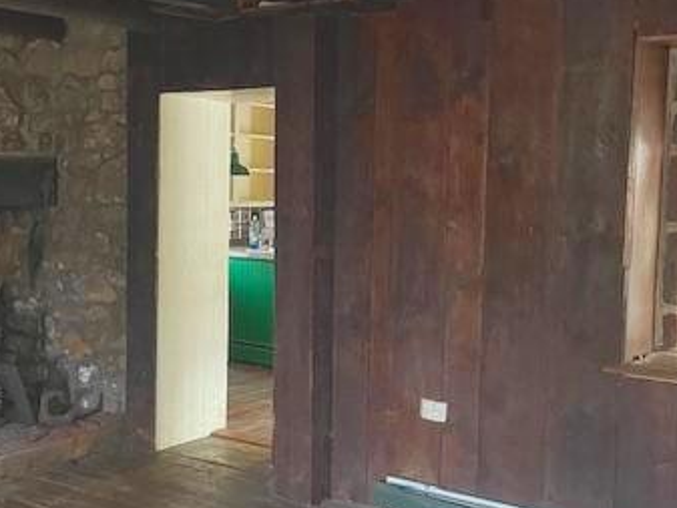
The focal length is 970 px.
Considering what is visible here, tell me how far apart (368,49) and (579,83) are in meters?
0.88

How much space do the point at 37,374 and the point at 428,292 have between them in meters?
2.09

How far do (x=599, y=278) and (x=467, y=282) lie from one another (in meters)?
0.49

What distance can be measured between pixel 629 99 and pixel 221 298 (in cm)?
239

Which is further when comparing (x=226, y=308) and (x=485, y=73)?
(x=226, y=308)

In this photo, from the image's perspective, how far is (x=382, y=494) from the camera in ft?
12.7

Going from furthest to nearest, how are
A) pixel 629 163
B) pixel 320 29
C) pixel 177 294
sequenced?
pixel 177 294 → pixel 320 29 → pixel 629 163

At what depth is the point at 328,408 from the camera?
402 centimetres

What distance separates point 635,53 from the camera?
3.22 meters

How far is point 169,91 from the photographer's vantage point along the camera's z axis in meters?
4.37

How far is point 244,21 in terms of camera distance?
4081 mm

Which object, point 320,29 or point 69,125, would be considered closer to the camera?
point 320,29

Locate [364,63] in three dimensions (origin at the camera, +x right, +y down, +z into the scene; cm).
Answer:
(10, -75, 382)

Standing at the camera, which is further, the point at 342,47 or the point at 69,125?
the point at 69,125

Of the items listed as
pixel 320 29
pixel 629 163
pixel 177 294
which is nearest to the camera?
pixel 629 163

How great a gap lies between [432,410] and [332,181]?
3.26 feet

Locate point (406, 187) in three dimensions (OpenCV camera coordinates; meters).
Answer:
(0.26, -0.25, 3.74)

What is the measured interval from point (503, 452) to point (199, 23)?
220cm

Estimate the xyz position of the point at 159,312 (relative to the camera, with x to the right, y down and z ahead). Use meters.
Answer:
(-0.84, 0.27, 4.49)

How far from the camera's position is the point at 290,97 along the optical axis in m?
3.92

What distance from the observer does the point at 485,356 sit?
359 centimetres

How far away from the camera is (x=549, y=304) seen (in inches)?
135

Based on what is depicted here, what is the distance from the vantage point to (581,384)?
3389mm
